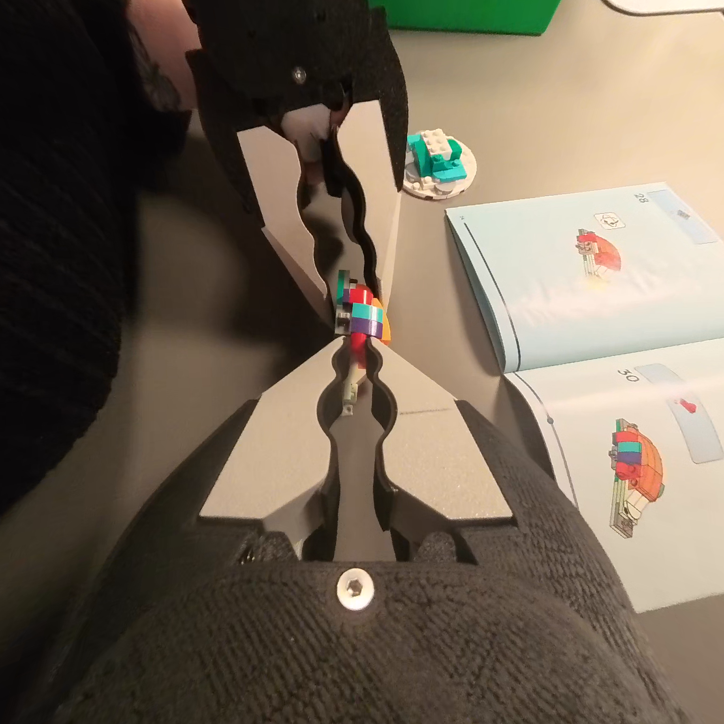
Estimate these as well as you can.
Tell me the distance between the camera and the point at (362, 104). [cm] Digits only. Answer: 15.0
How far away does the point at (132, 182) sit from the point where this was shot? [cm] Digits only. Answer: 23.2
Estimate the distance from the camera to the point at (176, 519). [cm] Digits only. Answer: 6.3
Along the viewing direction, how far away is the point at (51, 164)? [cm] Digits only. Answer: 14.3
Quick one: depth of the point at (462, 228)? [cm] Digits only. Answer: 22.0
